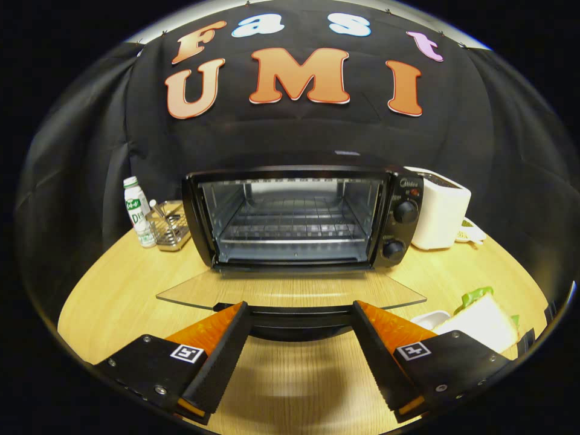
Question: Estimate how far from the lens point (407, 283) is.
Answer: 28.2 centimetres

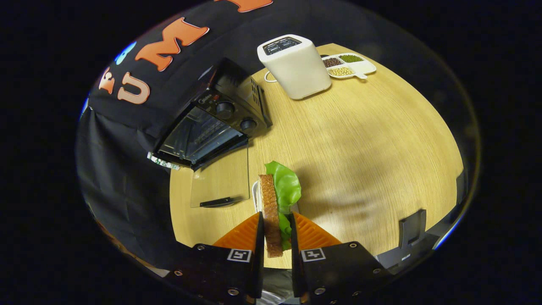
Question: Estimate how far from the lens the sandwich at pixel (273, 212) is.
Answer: 12.8 centimetres

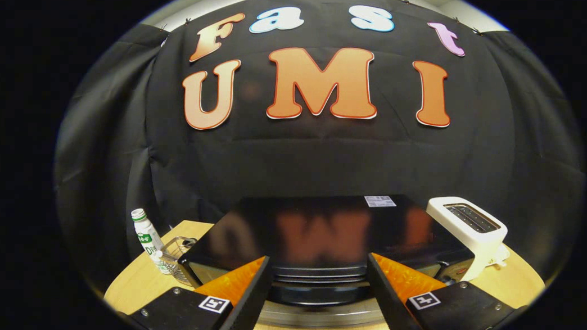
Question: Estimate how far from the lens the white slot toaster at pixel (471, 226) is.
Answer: 18.5 centimetres

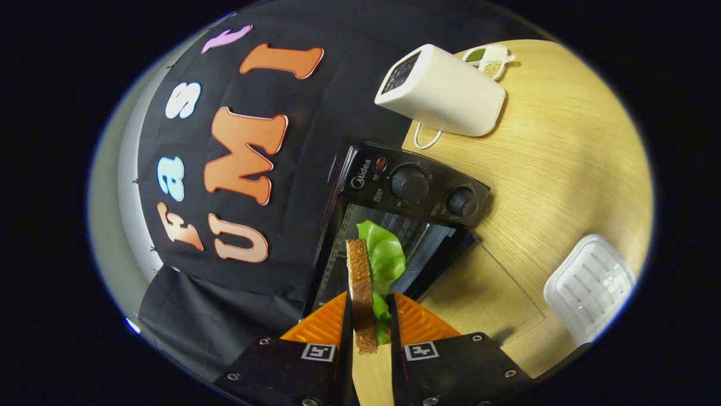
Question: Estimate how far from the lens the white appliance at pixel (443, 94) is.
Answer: 19.9 centimetres

